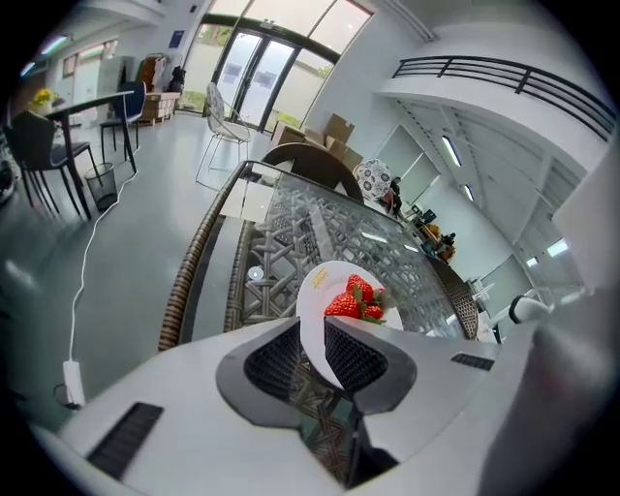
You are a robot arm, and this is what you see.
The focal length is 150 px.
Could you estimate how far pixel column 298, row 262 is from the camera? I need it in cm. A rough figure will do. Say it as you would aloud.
eighteen centimetres
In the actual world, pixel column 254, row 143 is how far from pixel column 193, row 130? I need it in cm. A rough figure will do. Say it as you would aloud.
one hundred seven centimetres
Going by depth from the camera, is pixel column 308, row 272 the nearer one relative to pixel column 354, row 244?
yes
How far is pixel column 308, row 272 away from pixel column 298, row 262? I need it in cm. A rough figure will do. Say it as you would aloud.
two centimetres
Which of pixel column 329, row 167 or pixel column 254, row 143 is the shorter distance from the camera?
pixel column 329, row 167
